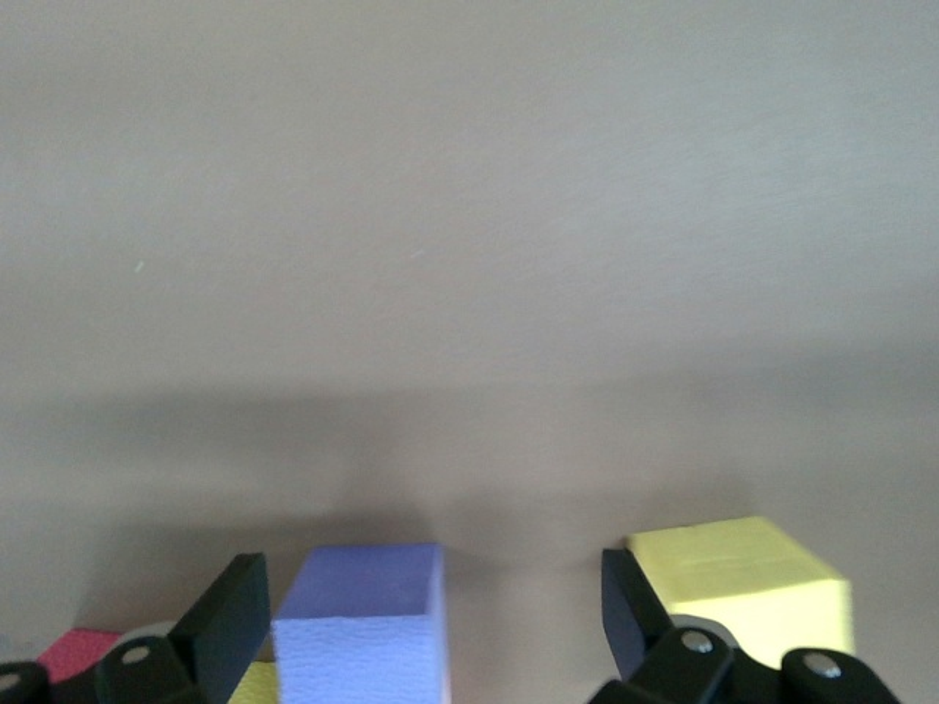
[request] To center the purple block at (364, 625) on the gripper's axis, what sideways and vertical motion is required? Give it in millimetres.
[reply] Left 26 mm and down 37 mm.
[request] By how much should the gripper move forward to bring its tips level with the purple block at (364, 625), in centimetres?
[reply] 2.7 cm.
